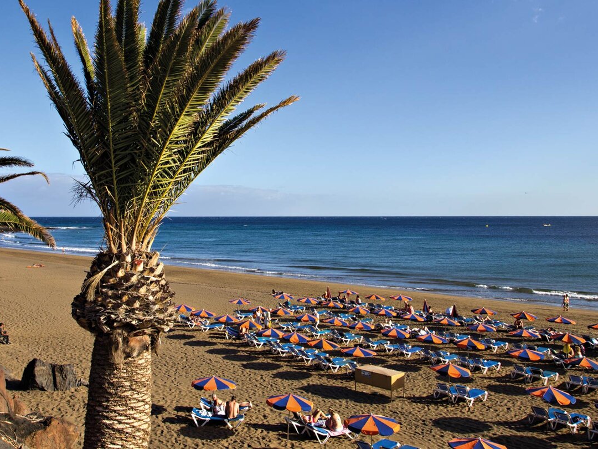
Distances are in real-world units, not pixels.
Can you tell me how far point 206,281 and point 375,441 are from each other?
27.6 meters

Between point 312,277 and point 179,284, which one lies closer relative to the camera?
point 179,284

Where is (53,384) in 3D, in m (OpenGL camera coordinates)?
(-6.41, -4.19, -11.72)

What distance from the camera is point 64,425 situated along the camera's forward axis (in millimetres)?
7701

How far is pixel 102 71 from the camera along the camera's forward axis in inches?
194

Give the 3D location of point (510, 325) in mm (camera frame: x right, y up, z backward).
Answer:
(9899, -4737, -22796)

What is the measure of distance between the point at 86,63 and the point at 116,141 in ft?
3.83

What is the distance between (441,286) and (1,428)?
36181mm

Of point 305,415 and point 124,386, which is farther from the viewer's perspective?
point 305,415

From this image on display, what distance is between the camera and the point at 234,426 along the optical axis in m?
10.9

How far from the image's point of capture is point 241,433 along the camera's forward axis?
1071cm

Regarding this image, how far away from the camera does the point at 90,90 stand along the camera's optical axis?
5473mm

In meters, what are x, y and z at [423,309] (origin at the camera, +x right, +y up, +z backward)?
(6.39, -4.35, -24.59)

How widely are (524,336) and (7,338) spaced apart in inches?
794

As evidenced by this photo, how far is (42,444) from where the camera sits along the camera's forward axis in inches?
278

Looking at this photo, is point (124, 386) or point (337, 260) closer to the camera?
point (124, 386)

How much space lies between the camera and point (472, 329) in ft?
73.2

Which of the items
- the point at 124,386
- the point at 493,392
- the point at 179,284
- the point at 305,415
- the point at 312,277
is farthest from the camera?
the point at 312,277

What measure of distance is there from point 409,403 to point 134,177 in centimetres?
1090

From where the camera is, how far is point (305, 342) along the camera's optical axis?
58.4 ft

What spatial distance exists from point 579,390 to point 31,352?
17.5m

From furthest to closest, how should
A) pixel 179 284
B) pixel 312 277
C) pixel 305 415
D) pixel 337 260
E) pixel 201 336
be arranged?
pixel 337 260
pixel 312 277
pixel 179 284
pixel 201 336
pixel 305 415

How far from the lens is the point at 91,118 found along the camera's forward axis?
206 inches
